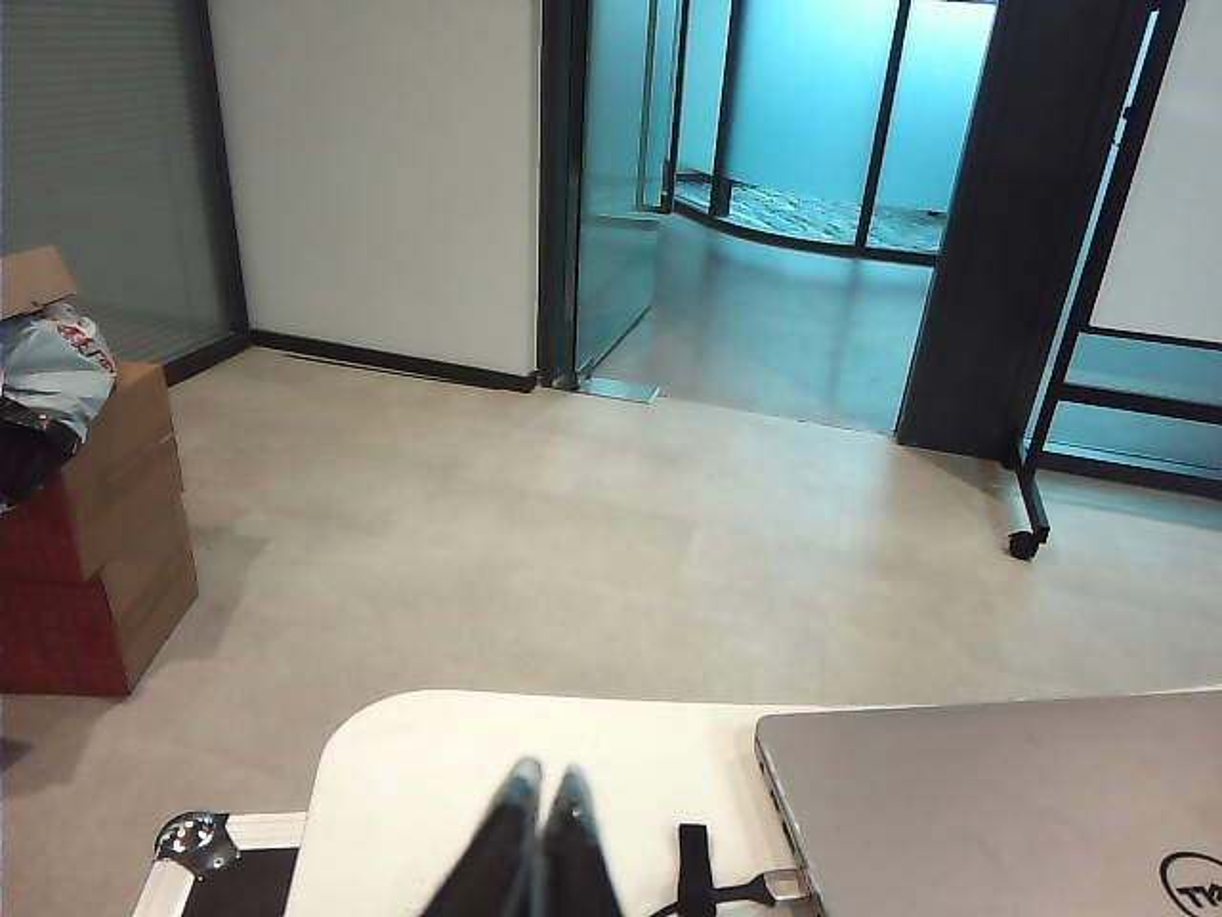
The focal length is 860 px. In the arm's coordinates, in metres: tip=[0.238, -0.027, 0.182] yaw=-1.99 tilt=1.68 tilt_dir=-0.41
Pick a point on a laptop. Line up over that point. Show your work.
Laptop: at (1028, 807)
Where the gripper would land: below the image
Gap right in the image ~ 0.195 m
Gap up in the image ~ 0.226 m
Image right, in the arm's axes = (cos(yaw), sin(yaw)) = (cos(-1.99), sin(-1.99)) = (-0.407, -0.913)
Image up, in the arm's axes = (-sin(yaw), cos(yaw)) = (0.913, -0.407)
Move = gap right * image right + gap up * image up = 0.195 * (-0.407, -0.913) + 0.226 * (0.913, -0.407) = (0.127, -0.270) m
New position = tip + move = (0.238, -0.027) + (0.127, -0.270) = (0.365, -0.297) m
Length of the move = sqrt(0.127**2 + (-0.270)**2) = 0.298 m
Lined up to begin with (within 0.02 m)? 0.298 >= 0.02, so no
